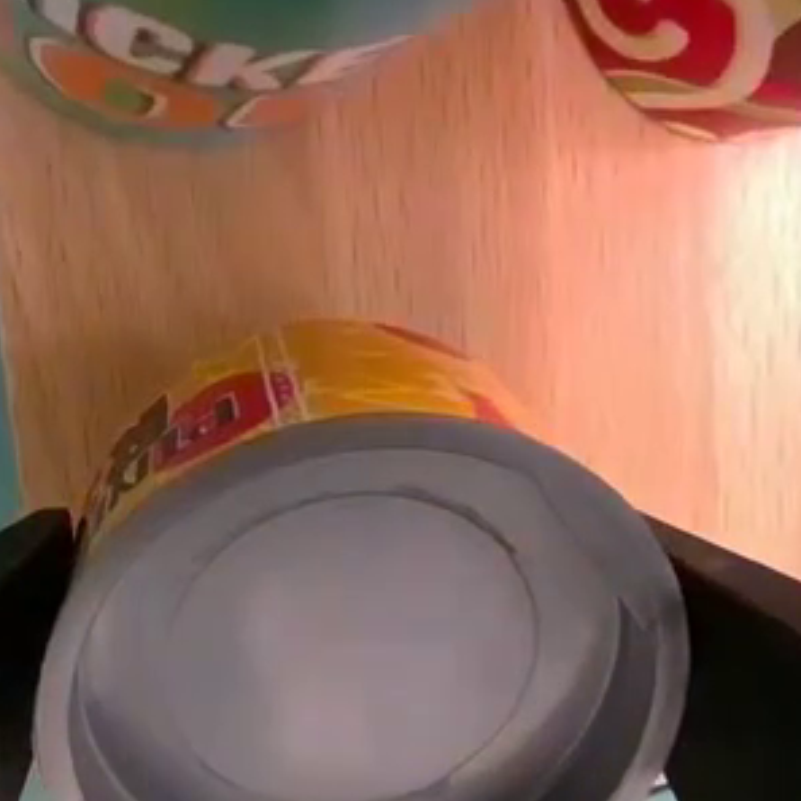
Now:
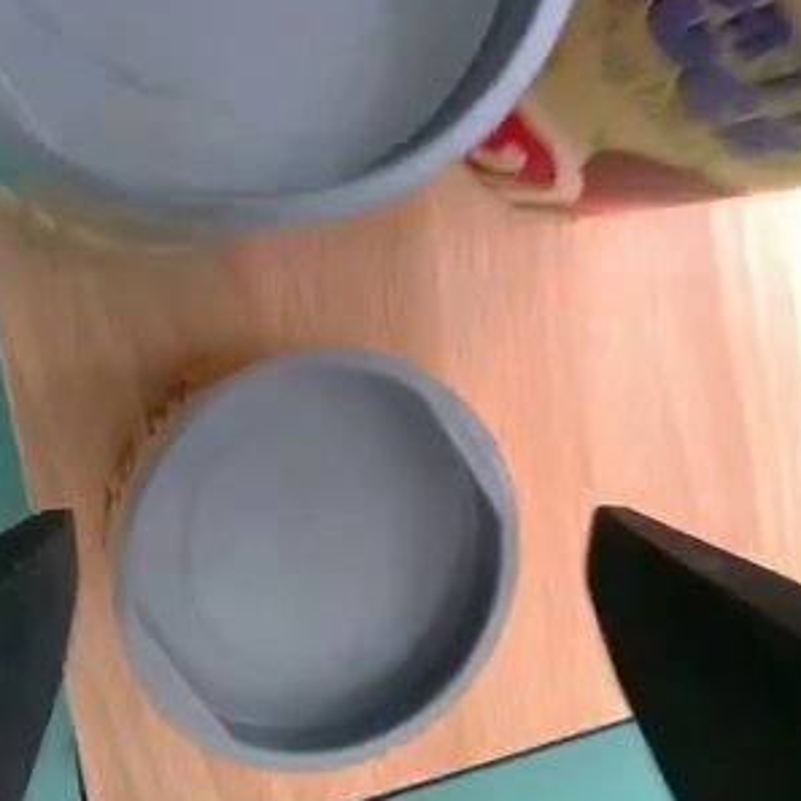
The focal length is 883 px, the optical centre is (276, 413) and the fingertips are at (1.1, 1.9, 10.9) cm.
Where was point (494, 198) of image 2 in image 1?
[621, 99]
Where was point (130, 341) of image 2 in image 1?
[164, 264]
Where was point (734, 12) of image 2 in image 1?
out of view
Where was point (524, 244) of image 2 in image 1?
[654, 173]
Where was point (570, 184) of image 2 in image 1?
[749, 70]
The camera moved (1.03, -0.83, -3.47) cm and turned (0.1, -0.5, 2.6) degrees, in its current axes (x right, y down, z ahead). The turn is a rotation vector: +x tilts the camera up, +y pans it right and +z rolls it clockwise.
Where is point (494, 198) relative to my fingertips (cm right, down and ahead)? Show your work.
Same point in image 1: (621, 99)
Lens distortion: small
Without the rotation = (621, 99) rotated by (-0.1, 0.5, -2.6) degrees = (615, 84)
Parallax in x = 615 − 494 = 121 px
Pixels from centre = 615 − 276 = 339 px
Depth = (focal length × move right − pixels from centre × move ahead) / parallax = (883 × 1.03 − 339 × (-3.47)) / 121 = (909.49 − (-1176.33)) / 121 = 2085.82 / 121 = 17.2 cm
Right of the camera = (x − centre x) × depth / focal length = (494 − 276) × 17.2 / 883 = 4.2 cm
Down from the camera = (y − centre y) × depth / focal length = (198 − 413) × 17.2 / 883 = -4.2 cm
Offset = (right, down, depth) − fingertips = (4.2, -4.2, 17.2) − (1.1, 1.9, 10.9) = (3.1, -6.1, 6.3) cm
If I closed now, would that point be between the fingertips? no
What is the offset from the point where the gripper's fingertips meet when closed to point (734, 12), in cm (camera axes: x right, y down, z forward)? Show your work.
Same point in image 1: out of view, so can't triangulate
Depth by eye ≈ 9.5 cm
Right of the camera = (x − centre x) × depth / focal length = (734 − 276) × 9.5 / 883 = 4.9 cm
Down from the camera = (y − centre y) × depth / focal length = (12 − 413) × 9.5 / 883 = -4.3 cm
Offset = (right, down, depth) − fingertips = (4.9, -4.3, 9.5) − (1.1, 1.9, 10.9) = (3.8, -6.2, -1.4) cm
If I closed now, would that point be between the fingertips? no
